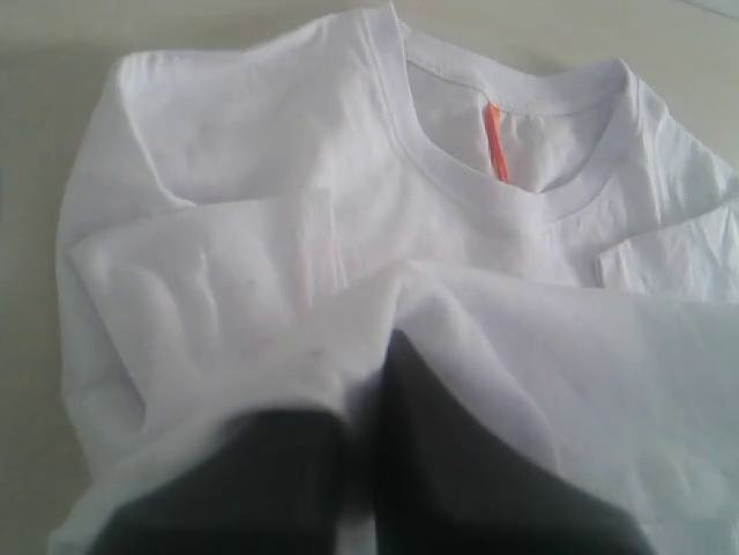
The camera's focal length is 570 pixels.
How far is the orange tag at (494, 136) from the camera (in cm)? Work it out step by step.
Real span ≈ 4.3 cm
Endpoints: (491, 103), (500, 180)
Span in pixels = √((500 − 491)² + (180 − 103)²) = 78 px
Depth = focal length × real span / span in pixels = 570 × 4.3 / 78 = 31.4 cm
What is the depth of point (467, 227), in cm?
28.5
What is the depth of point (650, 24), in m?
0.409
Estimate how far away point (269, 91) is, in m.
0.243
